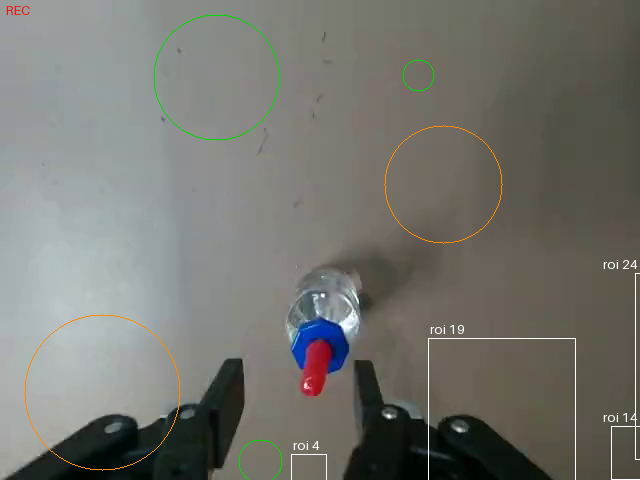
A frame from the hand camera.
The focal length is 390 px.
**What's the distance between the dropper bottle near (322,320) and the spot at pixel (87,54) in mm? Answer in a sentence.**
The vector from the dropper bottle near (322,320) to the spot at pixel (87,54) has a length of 288 millimeters.

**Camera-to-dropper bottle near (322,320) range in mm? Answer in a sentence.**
Measured from the camera, the dropper bottle near (322,320) is 246 millimeters away.

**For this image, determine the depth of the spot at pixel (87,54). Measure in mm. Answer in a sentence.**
The estimated depth of the spot at pixel (87,54) from the camera is 314 millimeters.

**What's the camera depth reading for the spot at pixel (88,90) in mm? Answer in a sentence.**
From the lens, the spot at pixel (88,90) is about 319 millimeters away.

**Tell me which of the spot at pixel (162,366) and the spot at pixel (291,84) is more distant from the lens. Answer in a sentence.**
Given the spot at pixel (162,366) and the spot at pixel (291,84), the farther one from the lens is the spot at pixel (162,366).

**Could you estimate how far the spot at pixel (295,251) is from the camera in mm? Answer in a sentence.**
The spot at pixel (295,251) is at a depth of 339 millimeters.

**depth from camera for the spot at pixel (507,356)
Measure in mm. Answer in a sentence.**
In camera coordinates, the spot at pixel (507,356) has a depth of 351 millimeters.

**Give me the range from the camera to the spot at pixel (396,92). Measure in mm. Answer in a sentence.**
The estimated depth of the spot at pixel (396,92) from the camera is 311 millimeters.

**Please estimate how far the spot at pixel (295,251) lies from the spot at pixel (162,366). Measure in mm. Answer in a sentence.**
From the spot at pixel (295,251) to the spot at pixel (162,366) it is 171 millimeters.

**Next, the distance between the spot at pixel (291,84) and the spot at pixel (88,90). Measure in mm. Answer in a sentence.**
Measured in 3D, the distance from the spot at pixel (291,84) to the spot at pixel (88,90) is 170 millimeters.

